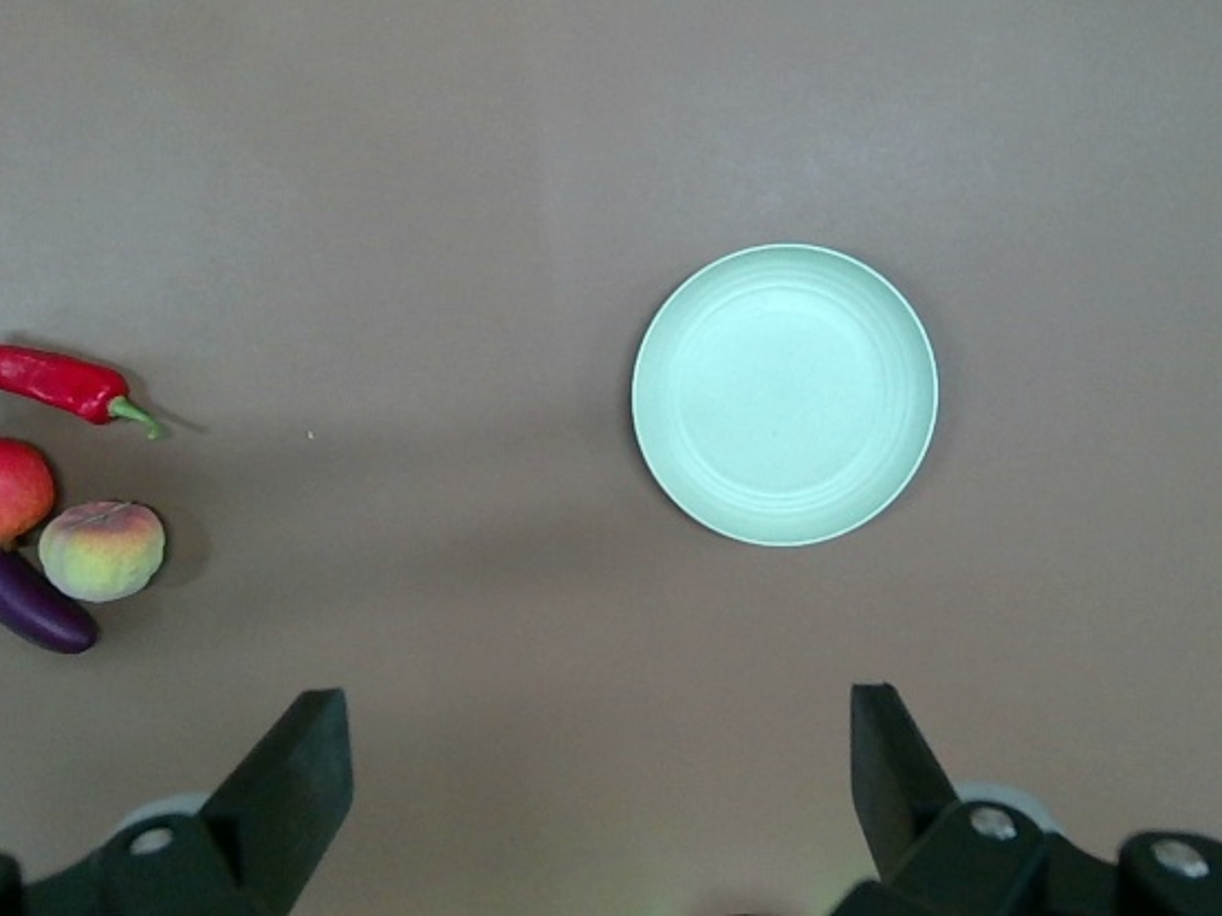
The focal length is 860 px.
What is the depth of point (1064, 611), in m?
0.657
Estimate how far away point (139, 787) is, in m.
0.705
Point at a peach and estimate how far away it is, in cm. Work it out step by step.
Pixel: (102, 551)
Endpoints: (101, 503), (101, 602)
Apparent size = 602 - 503 = 99 px
True size: about 7.4 cm
Depth = focal length * true size / apparent size = 860 * 7.4 / 99 = 64.3 cm
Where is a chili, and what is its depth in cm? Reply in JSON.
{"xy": [62, 382], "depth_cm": 63.1}
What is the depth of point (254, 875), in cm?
11.4
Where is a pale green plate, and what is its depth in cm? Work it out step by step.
Pixel: (787, 397)
Endpoints: (633, 395), (936, 395)
Apparent size = 936 - 633 = 303 px
True size: about 22.2 cm
Depth = focal length * true size / apparent size = 860 * 22.2 / 303 = 63.0 cm
